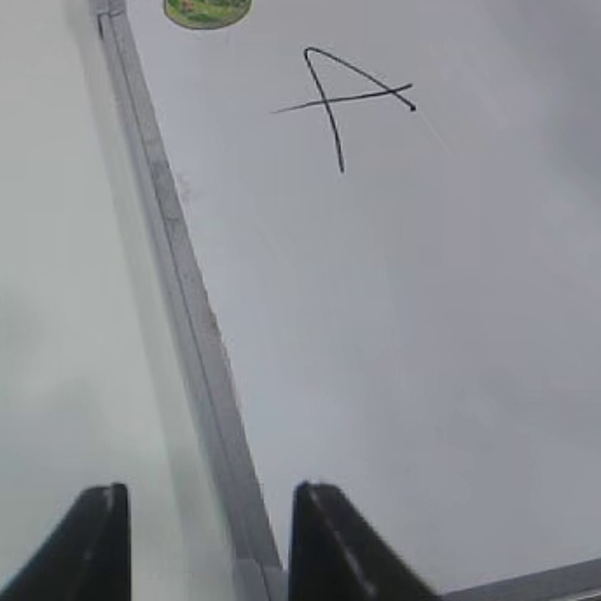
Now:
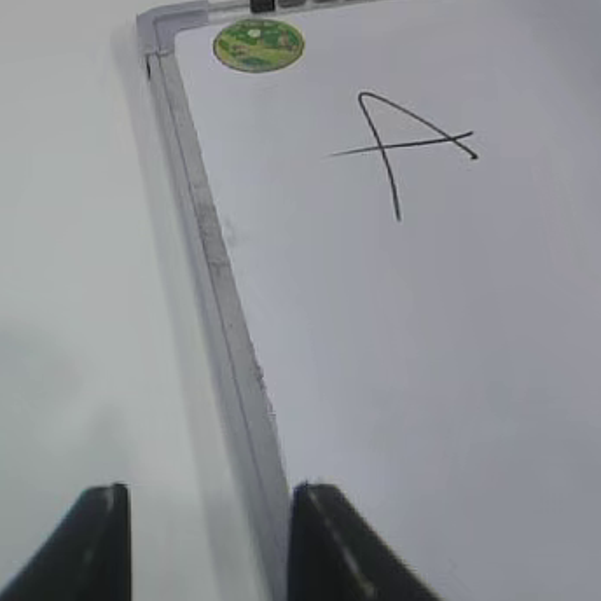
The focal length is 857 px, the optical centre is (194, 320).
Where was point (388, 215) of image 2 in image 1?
[333, 168]
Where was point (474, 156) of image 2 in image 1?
[412, 107]
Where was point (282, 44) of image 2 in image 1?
[229, 1]
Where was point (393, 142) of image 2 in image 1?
[337, 96]
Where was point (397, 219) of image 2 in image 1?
[341, 171]
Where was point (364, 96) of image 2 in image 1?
[309, 52]
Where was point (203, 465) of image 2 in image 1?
[165, 415]
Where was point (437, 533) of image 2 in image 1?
[383, 467]
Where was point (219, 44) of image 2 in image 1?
[168, 2]
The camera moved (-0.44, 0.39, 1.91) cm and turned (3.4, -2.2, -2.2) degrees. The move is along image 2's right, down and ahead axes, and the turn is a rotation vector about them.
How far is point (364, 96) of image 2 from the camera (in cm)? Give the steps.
Match in image 1: (309, 52)
Lens distortion: small
With the camera's turn undone = (309, 52) rotated by (-3.4, 2.2, 2.2) degrees = (350, 111)
Parallax in y = 111 - 96 = 15 px
Pixels from centre = 111 - 320 = -209 px
Depth = (focal length × move down - pixels from centre × move ahead) / parallax = (857 × 0.39 - (-209) × 1.91) / 15 = (334.23 - (-399.19)) / 15 = 733.42 / 15 = 48.9 cm
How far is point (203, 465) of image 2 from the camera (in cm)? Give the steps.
Match in image 1: (165, 415)
Lens distortion: small
With the camera's turn undone = (165, 415) rotated by (-3.4, 2.2, 2.2) degrees = (193, 466)
Parallax in x = 193 - 203 = -10 px
Pixels from centre = 193 - 194 = -1 px
Depth = (focal length × move right - pixels from centre × move ahead) / parallax = (857 × (-0.44) - (-1) × 1.91) / (-10) = (-377.08 - (-1.91)) / (-10) = -375.17 / (-10) = 37.5 cm
